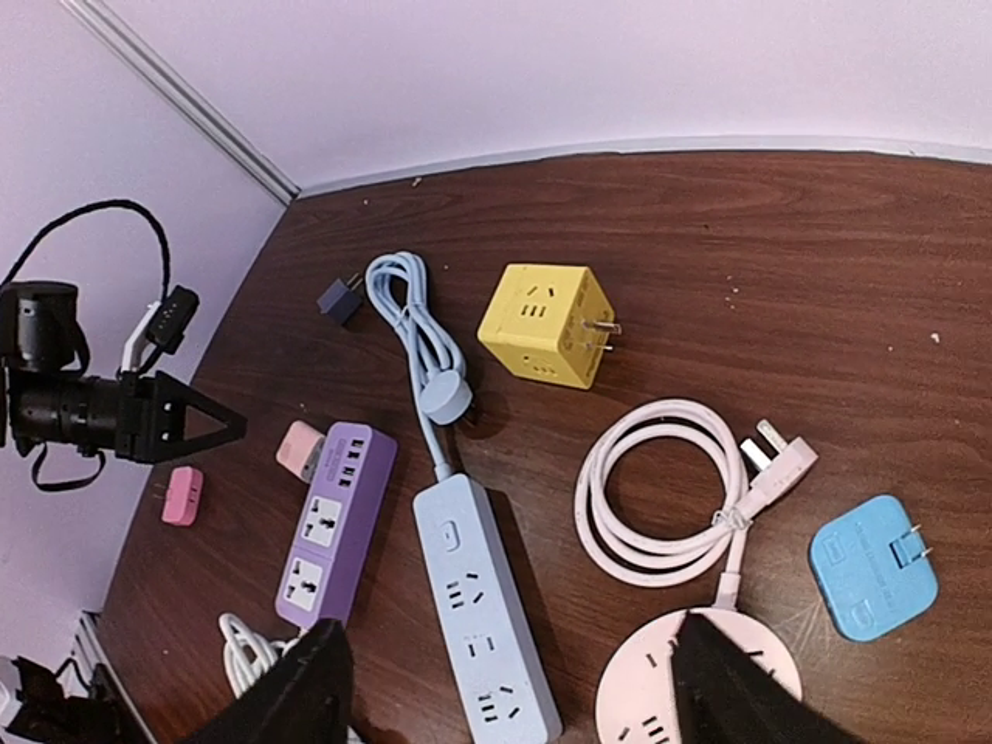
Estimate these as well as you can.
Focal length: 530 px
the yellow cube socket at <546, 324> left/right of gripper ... right
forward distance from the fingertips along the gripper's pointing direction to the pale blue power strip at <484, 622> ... 5.1in
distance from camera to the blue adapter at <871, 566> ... 7.8in
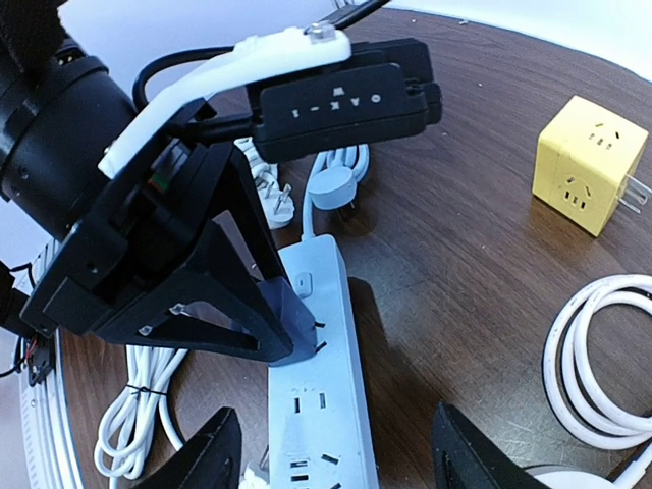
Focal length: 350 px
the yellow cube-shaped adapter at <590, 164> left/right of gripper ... right
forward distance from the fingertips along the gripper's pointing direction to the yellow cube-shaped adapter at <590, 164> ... 3.8in
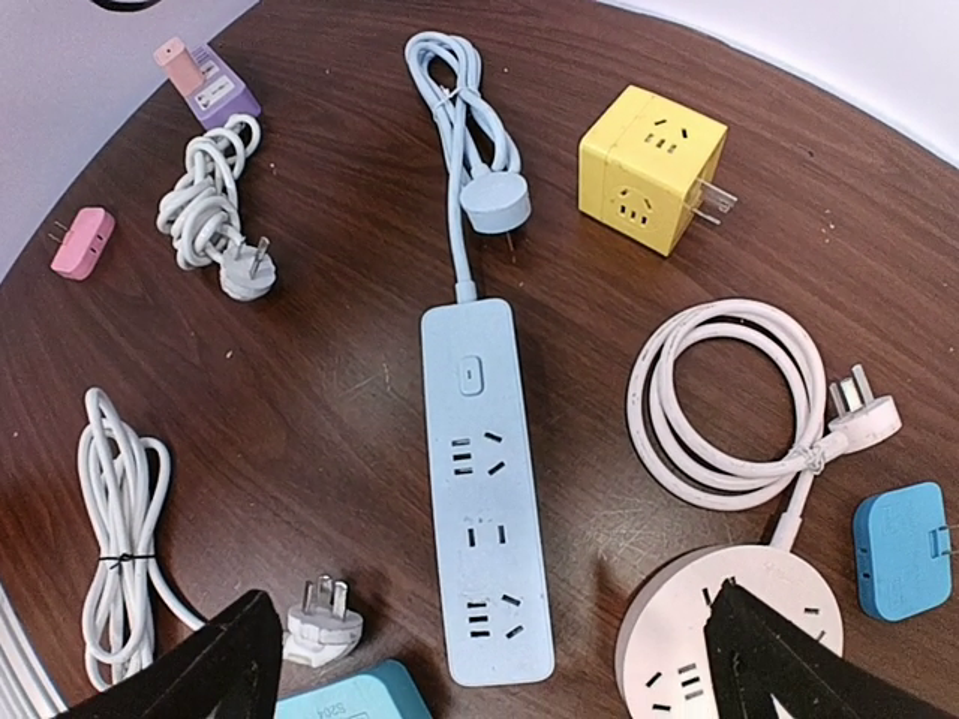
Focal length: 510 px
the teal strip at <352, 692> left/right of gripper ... left
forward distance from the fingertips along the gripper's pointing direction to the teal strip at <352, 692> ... 1.8in
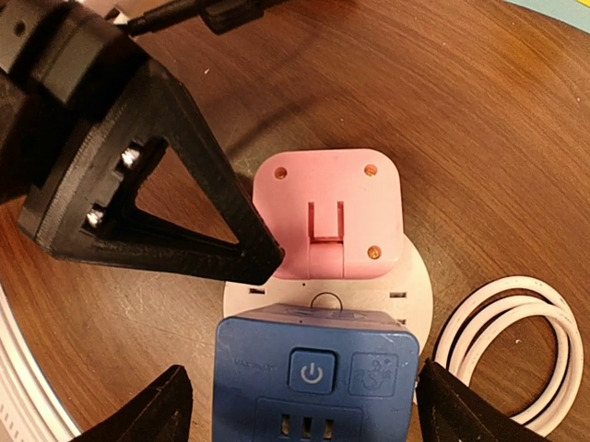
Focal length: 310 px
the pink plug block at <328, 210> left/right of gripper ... right
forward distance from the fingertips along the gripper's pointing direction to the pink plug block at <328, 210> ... 2.4in
